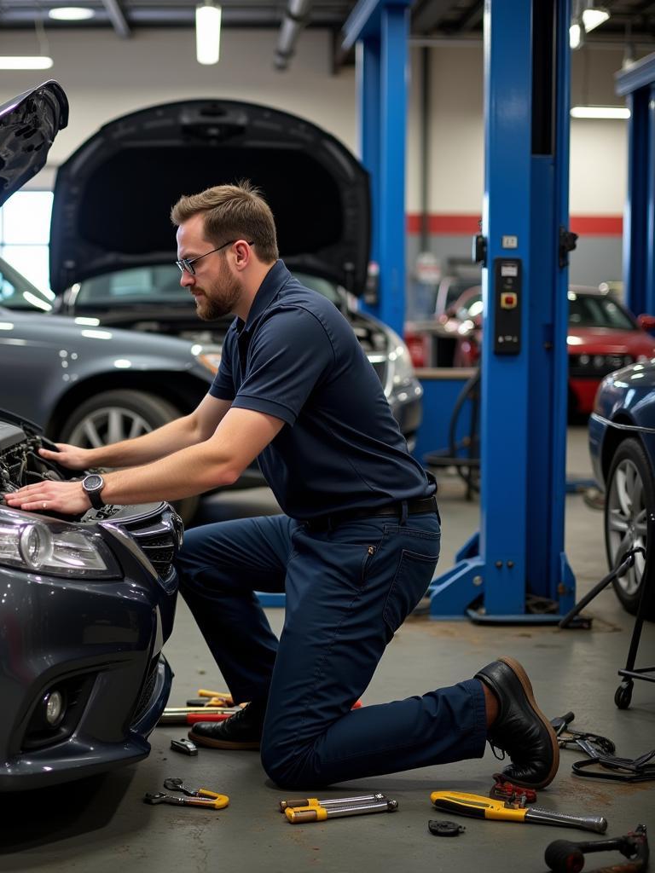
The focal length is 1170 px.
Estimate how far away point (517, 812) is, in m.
2.61
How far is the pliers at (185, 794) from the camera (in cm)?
269.9
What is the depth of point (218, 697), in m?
3.48
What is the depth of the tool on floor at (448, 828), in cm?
253.7
